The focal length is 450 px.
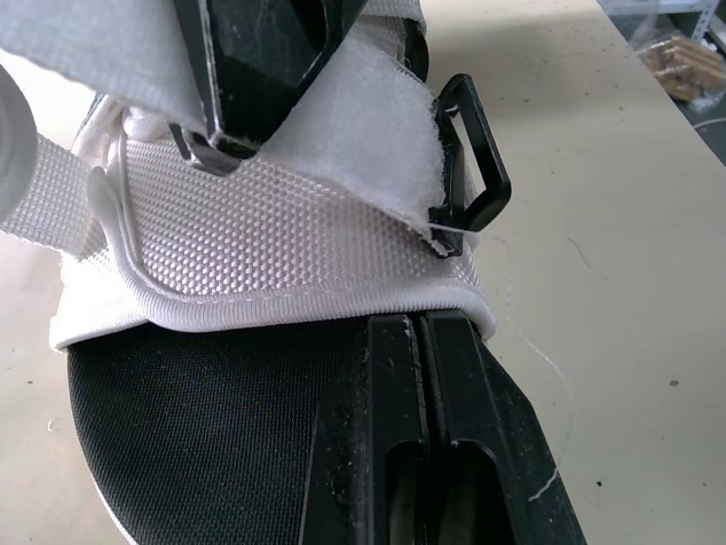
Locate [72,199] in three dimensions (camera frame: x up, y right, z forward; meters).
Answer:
(0.018, -0.071, 0.110)

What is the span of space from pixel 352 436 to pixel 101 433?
0.227 feet

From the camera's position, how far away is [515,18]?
22.4 centimetres

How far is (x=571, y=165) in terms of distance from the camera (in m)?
0.162

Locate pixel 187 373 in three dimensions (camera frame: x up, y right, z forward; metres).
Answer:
(-0.023, -0.040, 0.103)

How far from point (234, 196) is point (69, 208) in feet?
0.141

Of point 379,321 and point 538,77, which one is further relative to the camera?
point 538,77

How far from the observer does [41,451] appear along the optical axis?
0.101 meters

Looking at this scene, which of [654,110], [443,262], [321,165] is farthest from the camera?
[654,110]

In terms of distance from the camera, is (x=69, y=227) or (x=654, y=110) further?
(x=654, y=110)

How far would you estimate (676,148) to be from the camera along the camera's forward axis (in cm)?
16.3

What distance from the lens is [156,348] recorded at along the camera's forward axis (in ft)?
0.357

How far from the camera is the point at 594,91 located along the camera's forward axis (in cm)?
18.6

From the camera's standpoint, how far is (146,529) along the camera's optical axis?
0.086m

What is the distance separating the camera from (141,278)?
0.098m

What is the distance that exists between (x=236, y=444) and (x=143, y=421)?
0.023 m

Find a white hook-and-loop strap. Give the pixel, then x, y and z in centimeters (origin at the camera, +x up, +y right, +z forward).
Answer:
(350,124), at (2.3, -0.2, 7.0)

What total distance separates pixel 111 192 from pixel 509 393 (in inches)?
4.07
